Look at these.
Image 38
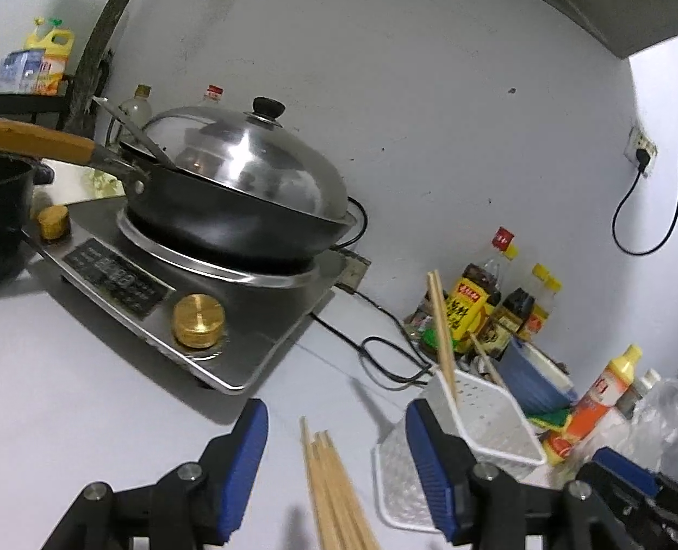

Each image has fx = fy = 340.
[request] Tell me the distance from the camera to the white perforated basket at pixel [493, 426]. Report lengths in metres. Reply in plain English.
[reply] The white perforated basket at pixel [493, 426] has a depth from the camera of 0.281 m.
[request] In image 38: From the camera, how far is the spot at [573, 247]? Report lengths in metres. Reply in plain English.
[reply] Relative to the camera, the spot at [573, 247] sits at a depth of 0.579 m.
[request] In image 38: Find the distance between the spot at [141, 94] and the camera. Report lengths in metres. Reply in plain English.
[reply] By my estimate, the spot at [141, 94] is 0.578 m from the camera.
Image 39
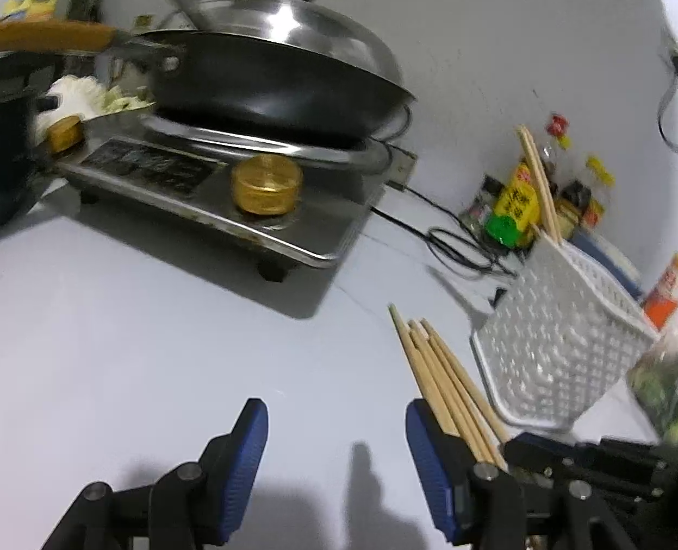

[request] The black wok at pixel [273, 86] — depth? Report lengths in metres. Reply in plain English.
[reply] Looking through the camera, the black wok at pixel [273, 86] is about 0.225 m away.
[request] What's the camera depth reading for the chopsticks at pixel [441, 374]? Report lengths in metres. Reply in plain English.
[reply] The camera is separated from the chopsticks at pixel [441, 374] by 0.221 m.
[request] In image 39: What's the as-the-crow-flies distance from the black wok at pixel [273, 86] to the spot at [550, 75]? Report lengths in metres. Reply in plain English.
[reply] The distance from the black wok at pixel [273, 86] to the spot at [550, 75] is 0.545 m.
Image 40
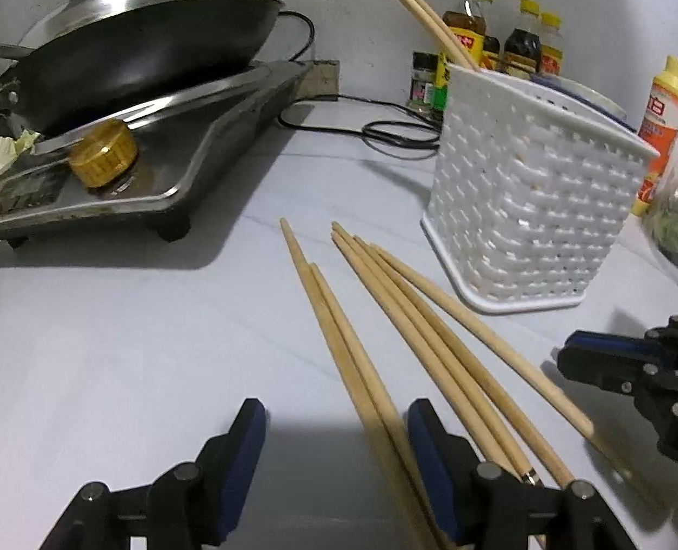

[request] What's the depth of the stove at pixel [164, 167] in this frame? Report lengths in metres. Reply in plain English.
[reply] In camera coordinates, the stove at pixel [164, 167] has a depth of 0.151 m.
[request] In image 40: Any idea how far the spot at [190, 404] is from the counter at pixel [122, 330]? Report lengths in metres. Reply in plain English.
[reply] Measured point to point, the spot at [190, 404] and the counter at pixel [122, 330] are 0.070 m apart.
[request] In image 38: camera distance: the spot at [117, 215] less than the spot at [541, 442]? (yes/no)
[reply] yes
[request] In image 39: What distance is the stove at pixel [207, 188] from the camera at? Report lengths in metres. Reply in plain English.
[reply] The estimated depth of the stove at pixel [207, 188] from the camera is 0.203 m.
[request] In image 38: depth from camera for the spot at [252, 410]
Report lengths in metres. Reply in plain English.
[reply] The camera sees the spot at [252, 410] at a depth of 0.105 m.
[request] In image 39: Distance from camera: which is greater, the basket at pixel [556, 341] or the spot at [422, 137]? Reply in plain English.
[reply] Comparing the spot at [422, 137] and the basket at pixel [556, 341], the more distant object is the spot at [422, 137].
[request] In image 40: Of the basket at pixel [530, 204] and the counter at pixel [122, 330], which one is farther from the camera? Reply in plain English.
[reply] Between the basket at pixel [530, 204] and the counter at pixel [122, 330], the one that lies farther from the camera is the counter.
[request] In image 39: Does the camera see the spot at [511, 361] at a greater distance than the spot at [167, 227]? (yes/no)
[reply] no
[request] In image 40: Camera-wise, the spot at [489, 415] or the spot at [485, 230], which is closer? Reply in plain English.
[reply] From the camera's viewpoint, the closer of the spot at [489, 415] and the spot at [485, 230] is the spot at [489, 415].
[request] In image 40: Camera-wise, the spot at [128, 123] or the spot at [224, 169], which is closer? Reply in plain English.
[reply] For the spot at [128, 123] versus the spot at [224, 169], closer to the camera is the spot at [128, 123].
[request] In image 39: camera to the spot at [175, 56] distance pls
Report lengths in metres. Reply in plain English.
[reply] The distance from the camera to the spot at [175, 56] is 0.192 m.
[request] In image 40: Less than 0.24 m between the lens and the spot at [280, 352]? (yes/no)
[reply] yes
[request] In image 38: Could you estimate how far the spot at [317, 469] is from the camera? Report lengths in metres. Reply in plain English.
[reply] The spot at [317, 469] is at a depth of 0.249 m.
